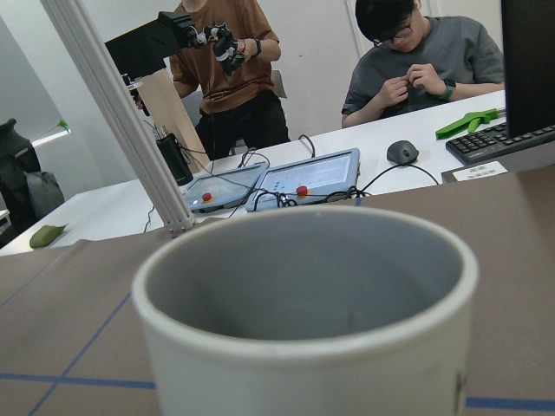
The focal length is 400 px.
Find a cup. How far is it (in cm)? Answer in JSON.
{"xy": [323, 309], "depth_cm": 14.6}
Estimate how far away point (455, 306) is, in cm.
8.7
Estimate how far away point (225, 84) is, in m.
1.823
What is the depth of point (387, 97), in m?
1.354
